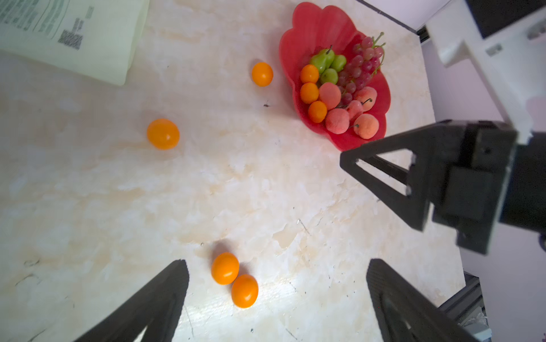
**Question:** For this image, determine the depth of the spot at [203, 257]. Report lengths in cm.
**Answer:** Somewhere near 23.3 centimeters.

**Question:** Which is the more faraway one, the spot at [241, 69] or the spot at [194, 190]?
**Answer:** The more distant is the spot at [241, 69].

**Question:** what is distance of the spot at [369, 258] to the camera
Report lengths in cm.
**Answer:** 36.4 centimeters.

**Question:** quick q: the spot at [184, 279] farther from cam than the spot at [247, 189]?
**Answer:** Nope.

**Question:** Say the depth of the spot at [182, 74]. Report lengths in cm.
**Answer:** 25.3 centimeters from the camera.

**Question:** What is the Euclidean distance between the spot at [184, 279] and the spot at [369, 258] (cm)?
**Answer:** Around 36.9 centimeters, point to point.

